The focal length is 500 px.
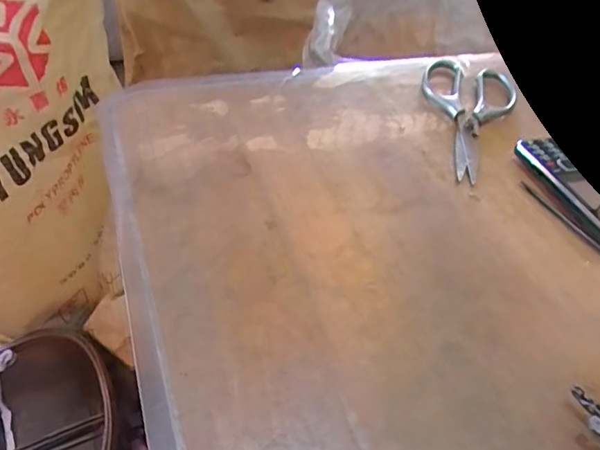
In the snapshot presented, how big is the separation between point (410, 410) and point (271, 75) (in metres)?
0.35

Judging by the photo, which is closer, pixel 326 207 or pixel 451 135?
pixel 326 207

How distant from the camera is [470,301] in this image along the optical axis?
33.4 centimetres

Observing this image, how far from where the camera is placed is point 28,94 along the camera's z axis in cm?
66.1

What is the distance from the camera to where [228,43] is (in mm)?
910

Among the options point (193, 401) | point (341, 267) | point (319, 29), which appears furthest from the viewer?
point (319, 29)

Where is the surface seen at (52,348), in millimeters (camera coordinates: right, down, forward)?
(-410, 205, 829)

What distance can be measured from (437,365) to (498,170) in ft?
0.70

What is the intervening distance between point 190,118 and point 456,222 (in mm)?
243

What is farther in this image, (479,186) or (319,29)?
(319,29)

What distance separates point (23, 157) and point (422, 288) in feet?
1.90

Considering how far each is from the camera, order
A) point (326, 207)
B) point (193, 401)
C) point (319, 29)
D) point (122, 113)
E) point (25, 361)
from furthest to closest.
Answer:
point (25, 361) > point (319, 29) > point (122, 113) > point (326, 207) > point (193, 401)

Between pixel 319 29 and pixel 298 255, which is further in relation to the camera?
pixel 319 29

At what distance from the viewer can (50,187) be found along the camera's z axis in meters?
0.72

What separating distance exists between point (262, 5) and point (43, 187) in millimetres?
462

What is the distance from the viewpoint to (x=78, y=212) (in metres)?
0.80

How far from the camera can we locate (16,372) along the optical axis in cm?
82.4

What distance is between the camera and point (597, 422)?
0.27 m

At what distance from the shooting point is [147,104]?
1.477 feet

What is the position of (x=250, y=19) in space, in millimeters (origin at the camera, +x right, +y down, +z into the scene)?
(-86, -355, 864)

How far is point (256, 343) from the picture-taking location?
297mm

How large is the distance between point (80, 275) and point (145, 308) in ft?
1.96

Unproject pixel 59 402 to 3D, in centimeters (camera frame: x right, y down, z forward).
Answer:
(-40.3, 29.8, 84.0)
